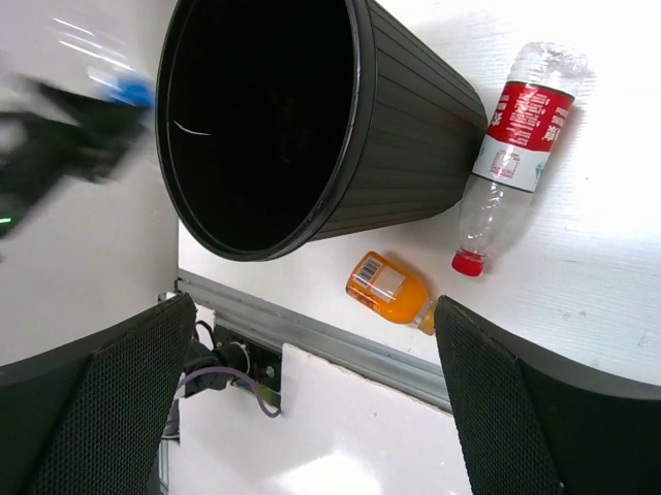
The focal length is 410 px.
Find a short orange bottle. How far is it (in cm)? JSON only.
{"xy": [379, 284], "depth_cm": 47.3}
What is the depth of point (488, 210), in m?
0.397
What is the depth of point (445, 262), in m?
0.484
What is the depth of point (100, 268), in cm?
84.6
